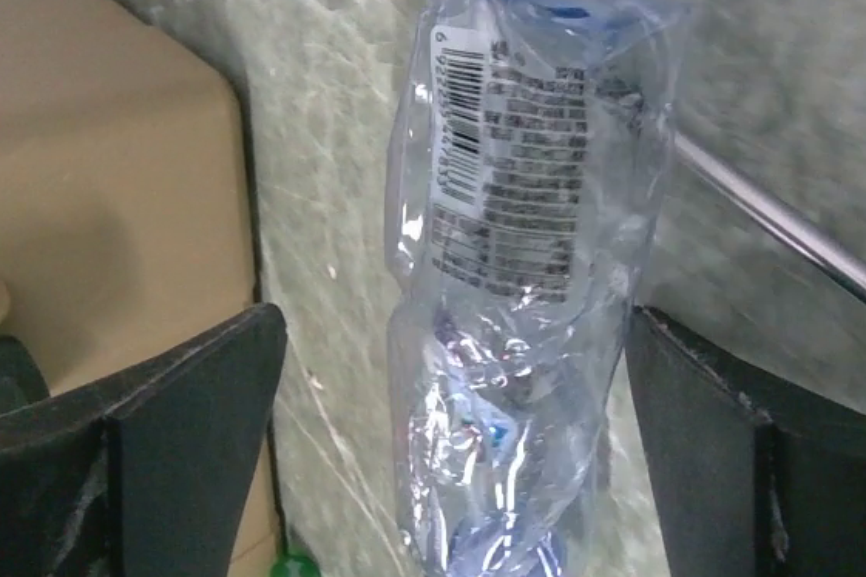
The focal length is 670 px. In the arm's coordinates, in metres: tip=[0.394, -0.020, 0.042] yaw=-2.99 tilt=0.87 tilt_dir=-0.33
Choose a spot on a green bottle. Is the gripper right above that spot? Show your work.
Green bottle: pixel (300, 574)
Where the gripper would land: (457, 320)
Gap right in the image: about -0.173 m
Gap up in the image: about -0.291 m
Image right, in the arm's axes = (cos(yaw), sin(yaw)) = (cos(-2.99), sin(-2.99)) = (-0.989, -0.151)
Image up, in the arm's axes = (-sin(yaw), cos(yaw)) = (0.151, -0.989)
Move = gap right * image right + gap up * image up = -0.173 * (-0.989, -0.151) + (-0.291) * (0.151, -0.989) = (0.127, 0.314) m
New position = tip + move = (0.394, -0.020) + (0.127, 0.314) = (0.521, 0.294) m
Length of the move = sqrt(0.127^2 + 0.314^2) = 0.339 m
Lined up (within 0.02 m)? 0.339 >= 0.02, so no
